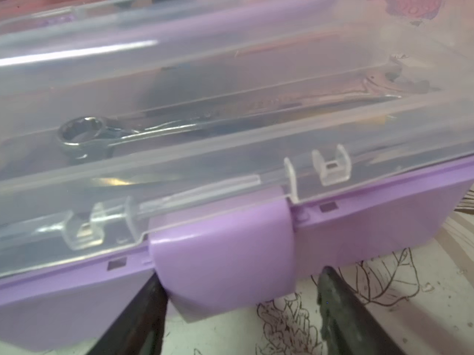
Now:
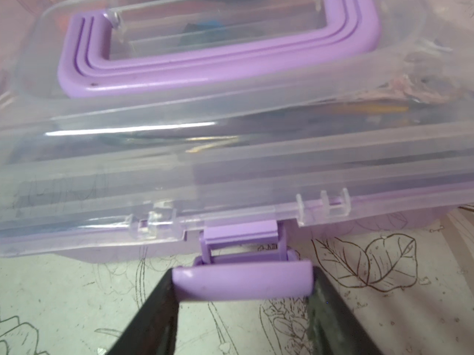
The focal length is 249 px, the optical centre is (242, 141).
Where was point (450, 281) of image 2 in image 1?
[452, 283]
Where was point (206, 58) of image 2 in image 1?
moved
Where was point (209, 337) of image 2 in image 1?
out of view
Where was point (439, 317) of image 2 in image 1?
[451, 324]
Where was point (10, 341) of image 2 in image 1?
out of view
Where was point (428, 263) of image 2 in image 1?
[427, 268]
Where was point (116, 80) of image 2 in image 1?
moved
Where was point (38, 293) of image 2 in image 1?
out of view
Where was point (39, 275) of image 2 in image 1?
out of view
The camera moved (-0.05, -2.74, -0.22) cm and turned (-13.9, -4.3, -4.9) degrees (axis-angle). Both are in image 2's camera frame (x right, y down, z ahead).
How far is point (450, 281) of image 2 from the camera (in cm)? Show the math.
Match in image 1: (452, 283)
Lens distortion: small, but non-square pixels can throw off triangulation
Depth ~ 14.7 cm
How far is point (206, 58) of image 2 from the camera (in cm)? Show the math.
Match in image 1: it moved, so can't triangulate
Depth ~ 8.3 cm
